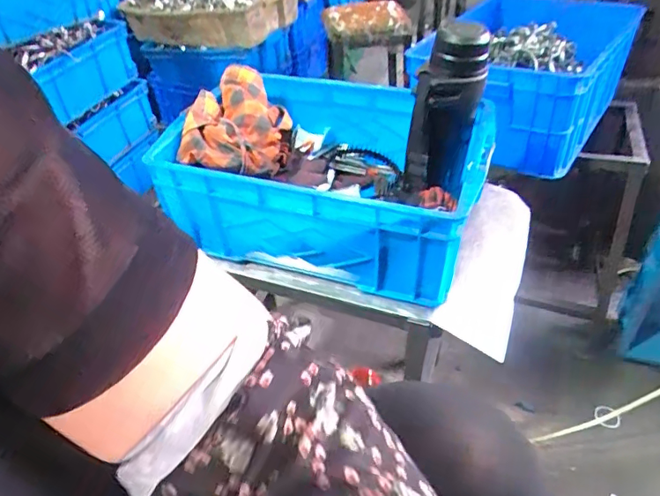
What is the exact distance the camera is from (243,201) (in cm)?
66.3

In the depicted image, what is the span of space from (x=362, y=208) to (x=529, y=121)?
507 mm

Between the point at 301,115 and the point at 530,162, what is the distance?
0.46 metres

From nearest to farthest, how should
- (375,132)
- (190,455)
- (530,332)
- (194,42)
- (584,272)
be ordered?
(190,455) → (375,132) → (530,332) → (584,272) → (194,42)

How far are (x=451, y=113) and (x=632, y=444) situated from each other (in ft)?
2.99

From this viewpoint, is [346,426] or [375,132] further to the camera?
[375,132]

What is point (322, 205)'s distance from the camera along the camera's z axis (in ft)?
2.00

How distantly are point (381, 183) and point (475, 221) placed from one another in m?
0.17

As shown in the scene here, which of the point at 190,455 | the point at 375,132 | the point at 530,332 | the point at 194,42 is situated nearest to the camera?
the point at 190,455

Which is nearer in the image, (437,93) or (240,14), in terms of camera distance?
(437,93)

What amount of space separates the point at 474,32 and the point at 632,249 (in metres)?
1.17

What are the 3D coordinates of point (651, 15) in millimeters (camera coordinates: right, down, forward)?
(745, -538, 1139)

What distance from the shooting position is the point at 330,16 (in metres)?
1.57

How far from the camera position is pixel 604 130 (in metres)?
1.20

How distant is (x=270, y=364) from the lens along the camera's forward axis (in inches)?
7.12

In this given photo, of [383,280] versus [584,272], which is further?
[584,272]

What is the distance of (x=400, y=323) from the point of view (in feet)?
2.29

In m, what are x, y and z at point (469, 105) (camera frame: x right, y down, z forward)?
(0.198, -0.202, 0.698)

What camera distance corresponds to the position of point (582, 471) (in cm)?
109.5

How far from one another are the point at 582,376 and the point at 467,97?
31.41 inches

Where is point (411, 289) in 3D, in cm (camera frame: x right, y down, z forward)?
(11.4, 5.8, 68.5)

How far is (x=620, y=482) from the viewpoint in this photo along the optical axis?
1066mm

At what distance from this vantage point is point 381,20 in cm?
144.4
